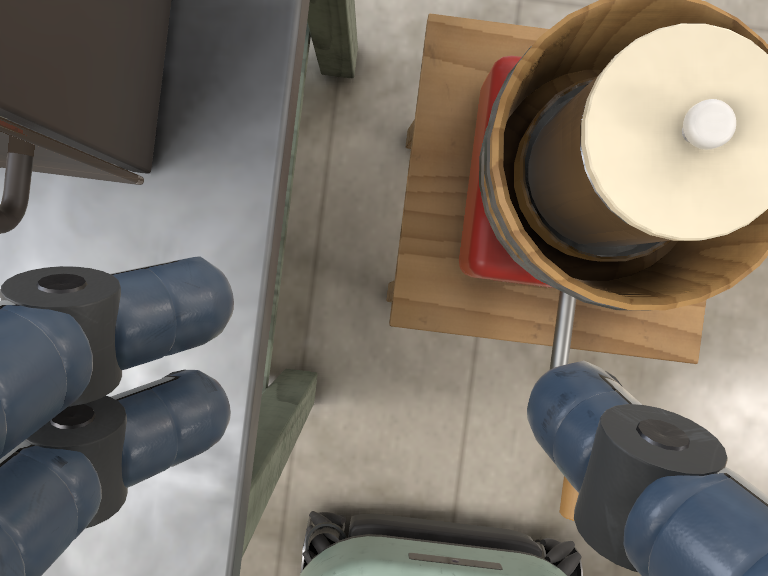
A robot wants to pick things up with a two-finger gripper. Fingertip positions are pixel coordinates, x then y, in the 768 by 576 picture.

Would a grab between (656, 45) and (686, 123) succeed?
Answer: No

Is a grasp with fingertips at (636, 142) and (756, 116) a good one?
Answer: Yes

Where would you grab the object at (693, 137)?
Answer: [[680, 92], [713, 168]]

